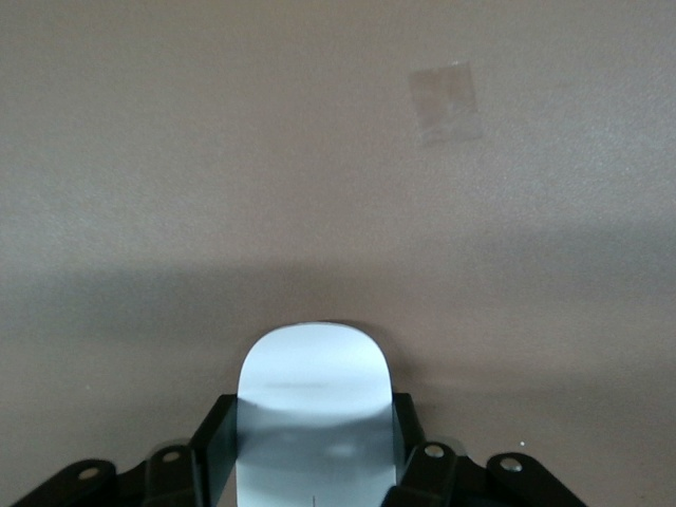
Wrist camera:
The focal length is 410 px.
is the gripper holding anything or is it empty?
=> it looks like it has a smooth white rounded object between its black fingers.
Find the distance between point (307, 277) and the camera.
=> Roughly 6.3in.
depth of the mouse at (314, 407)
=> The camera is 5.8in from the mouse at (314, 407).
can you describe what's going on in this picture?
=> a smooth white object with a rounded end sits between two black gripper fingers at the bottom of the view. behind it is a plain beige-grey surface with soft shadows across it. there's also a small piece of clear tape stuck on the surface towards the upper right.
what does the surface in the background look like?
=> it's a plain, slightly shiny beige-grey surface with some soft shadows on it.
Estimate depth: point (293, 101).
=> Approximately 6.2in.
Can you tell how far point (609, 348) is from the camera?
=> Its depth is about 6.1in.
